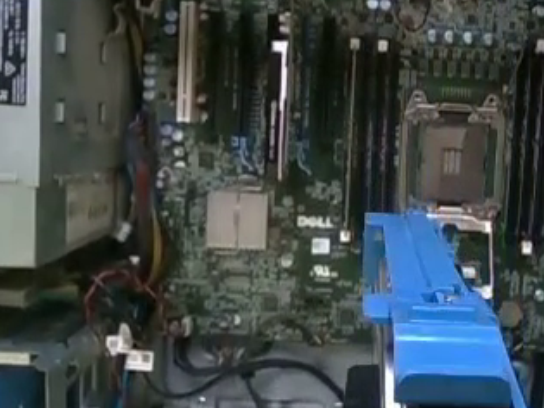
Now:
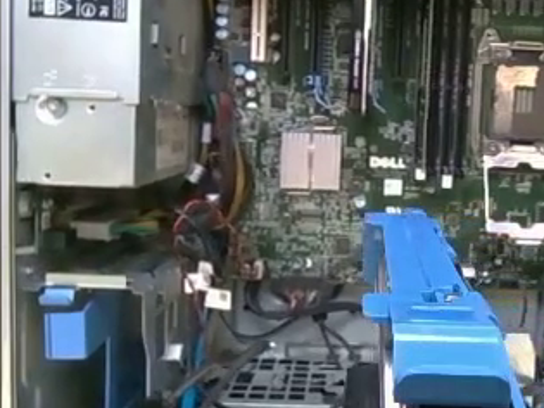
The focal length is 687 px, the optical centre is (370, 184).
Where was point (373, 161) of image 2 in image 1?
[301, 220]
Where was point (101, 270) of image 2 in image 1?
[13, 339]
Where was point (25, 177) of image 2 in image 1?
out of view
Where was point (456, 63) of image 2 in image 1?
[384, 124]
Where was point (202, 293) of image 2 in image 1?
[123, 355]
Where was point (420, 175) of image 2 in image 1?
[344, 237]
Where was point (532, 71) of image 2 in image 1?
[460, 132]
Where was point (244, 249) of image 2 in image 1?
[170, 308]
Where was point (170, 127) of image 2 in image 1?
[86, 195]
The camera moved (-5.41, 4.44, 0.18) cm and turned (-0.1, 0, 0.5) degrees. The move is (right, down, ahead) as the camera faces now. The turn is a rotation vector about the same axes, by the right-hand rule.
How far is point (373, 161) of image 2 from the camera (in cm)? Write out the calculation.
Same point in image 1: (301, 220)
Lens distortion: small
Corrected for the turn = (301, 220) rotated by (0.1, 0, -0.5) degrees = (301, 219)
Parallax in x = 301 - 373 = -72 px
Pixels from centre = 301 - 370 = -69 px
Depth = (focal length * move right - pixels from centre * move ahead) / parallax = (687 * (-5.41) - (-69) * 0.18) / (-72) = (-3716.67 - (-12.42)) / (-72) = -3704.25 / (-72) = 51.4 cm
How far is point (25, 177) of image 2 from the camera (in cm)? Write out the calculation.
Same point in image 1: out of view, so can't triangulate
Estimated depth ~ 36.3 cm
